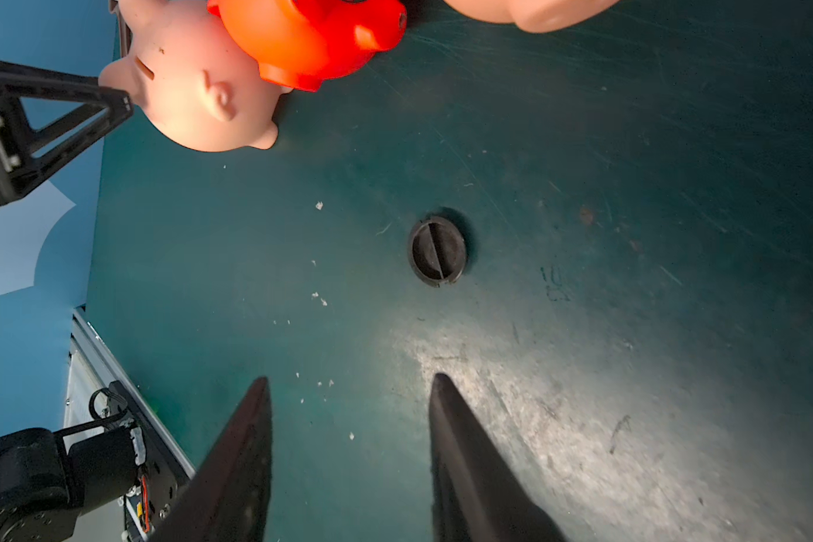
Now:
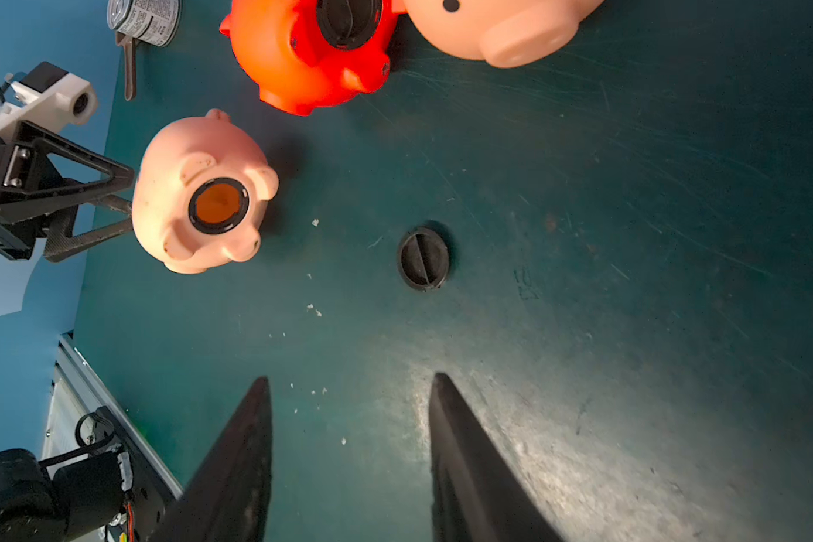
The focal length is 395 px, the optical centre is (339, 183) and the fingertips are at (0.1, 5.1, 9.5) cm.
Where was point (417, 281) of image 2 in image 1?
[429, 274]
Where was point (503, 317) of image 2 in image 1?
[527, 319]
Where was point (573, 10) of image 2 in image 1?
out of view
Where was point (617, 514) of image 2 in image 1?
out of view
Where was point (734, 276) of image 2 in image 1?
out of view
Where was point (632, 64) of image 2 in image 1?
[698, 25]
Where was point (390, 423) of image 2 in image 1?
[400, 422]
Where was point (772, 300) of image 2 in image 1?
out of view
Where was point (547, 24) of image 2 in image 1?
out of view
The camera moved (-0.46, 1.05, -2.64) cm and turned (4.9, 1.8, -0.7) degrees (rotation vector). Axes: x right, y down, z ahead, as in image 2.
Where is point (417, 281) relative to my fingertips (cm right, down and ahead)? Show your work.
Same point in image 1: (429, 274)
Lens distortion: small
Corrected for the turn = (429, 274) rotated by (-4.9, -1.8, 0.7) degrees = (417, 311)
Shift in y = 311 - 281 = 30 px
Pixels from centre = 311 - 183 = 128 px
Depth = (focal length × move down - pixels from centre × move ahead) / shift = (395 × 1.05 - 128 × (-2.64)) / 30 = (414.75 - (-337.92)) / 30 = 752.67 / 30 = 25.1 cm
Right of the camera ≈ 5.0 cm
Down from the camera ≈ 5.8 cm
Offset = (right, down, depth) - fingertips = (5.0, 5.8, 25.1) - (0.1, 5.1, 9.5) = (4.9, 0.7, 15.6) cm
Would the fingertips close on that exact spot? no
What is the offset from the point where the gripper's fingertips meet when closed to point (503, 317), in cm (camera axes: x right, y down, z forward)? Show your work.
Same point in image 1: (527, 319)
Lens distortion: small
Corrected for the turn = (527, 319) rotated by (-4.9, -1.8, 0.7) degrees = (516, 358)
Shift in y = 358 - 317 = 41 px
Pixels from centre = 358 - 183 = 175 px
Depth = (focal length × move down - pixels from centre × move ahead) / shift = (395 × 1.05 - 175 × (-2.64)) / 41 = (414.75 - (-462)) / 41 = 876.75 / 41 = 21.4 cm
Right of the camera ≈ 8.9 cm
Down from the camera ≈ 6.8 cm
Offset = (right, down, depth) - fingertips = (8.9, 6.8, 21.4) - (0.1, 5.1, 9.5) = (8.8, 1.7, 11.9) cm
Would the fingertips close on that exact spot? no
